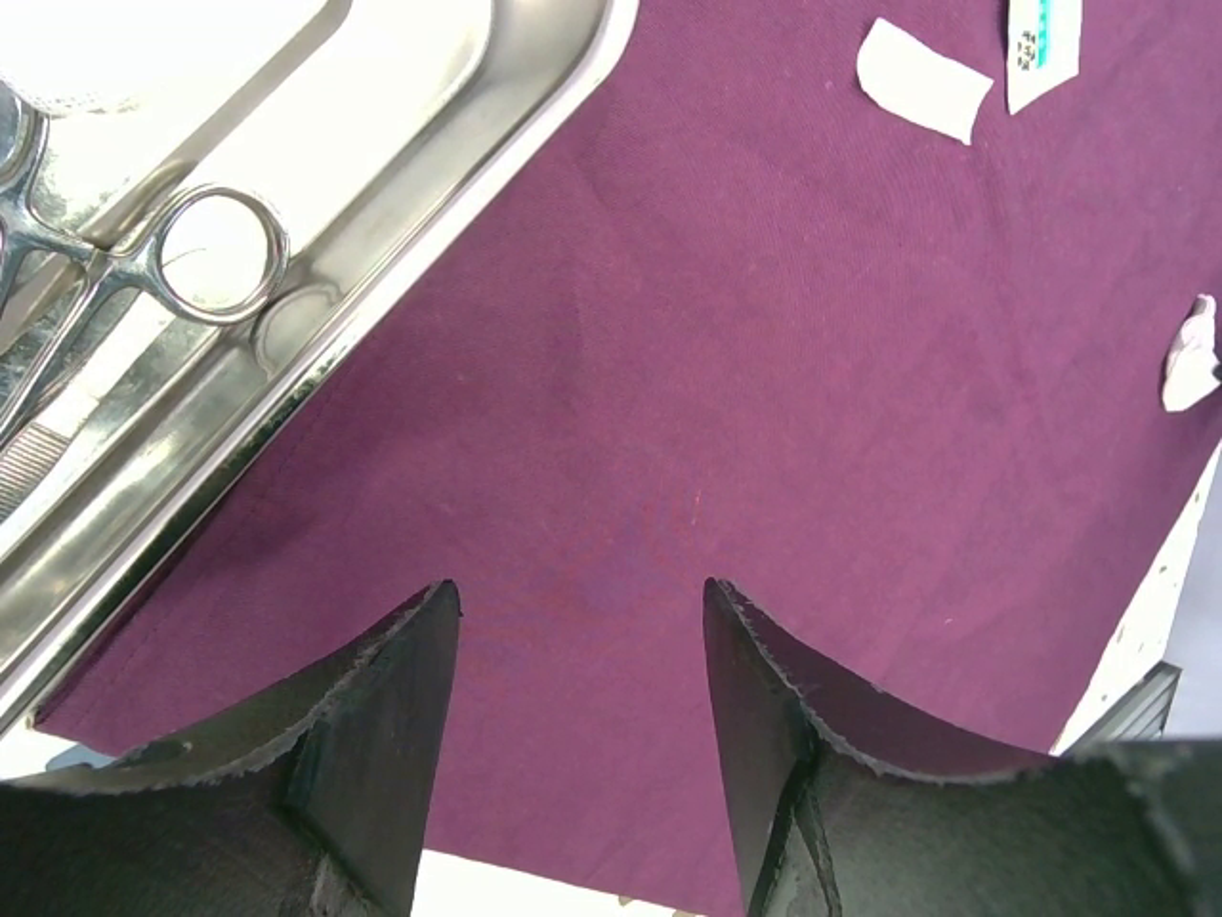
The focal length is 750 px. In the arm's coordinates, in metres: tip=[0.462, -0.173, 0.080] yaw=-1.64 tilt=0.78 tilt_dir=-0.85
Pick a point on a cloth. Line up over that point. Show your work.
Cloth: pixel (816, 352)
Where the gripper would land: (454, 496)
Gap right in the image: about 0.142 m
Gap up in the image: about 0.025 m
Image right, in the arm's axes = (cos(yaw), sin(yaw)) = (cos(-1.64), sin(-1.64)) = (-0.069, -0.998)
Image up, in the arm's axes = (-sin(yaw), cos(yaw)) = (0.998, -0.069)
Move = gap right * image right + gap up * image up = 0.142 * (-0.069, -0.998) + 0.025 * (0.998, -0.069) = (0.015, -0.143) m
Goal = tip + move = (0.462, -0.173) + (0.015, -0.143) = (0.477, -0.316) m
Length of the move = sqrt(0.015^2 + (-0.143)^2) = 0.144 m
Lined up already (within 0.02 m)? 0.144 >= 0.02, so no
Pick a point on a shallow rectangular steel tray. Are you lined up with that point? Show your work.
Shallow rectangular steel tray: pixel (379, 119)
Where the gripper would land: (454, 496)
Gap right in the image: about -0.012 m
Gap up in the image: about 0.090 m
Image right, in the arm's axes = (cos(yaw), sin(yaw)) = (cos(-1.64), sin(-1.64)) = (-0.069, -0.998)
Image up, in the arm's axes = (-sin(yaw), cos(yaw)) = (0.998, -0.069)
Move = gap right * image right + gap up * image up = -0.012 * (-0.069, -0.998) + 0.090 * (0.998, -0.069) = (0.091, 0.006) m
Goal = tip + move = (0.462, -0.173) + (0.091, 0.006) = (0.553, -0.167) m
Length of the move = sqrt(0.091^2 + 0.006^2) = 0.091 m
Lined up (within 0.02 m)? 0.091 >= 0.02, so no
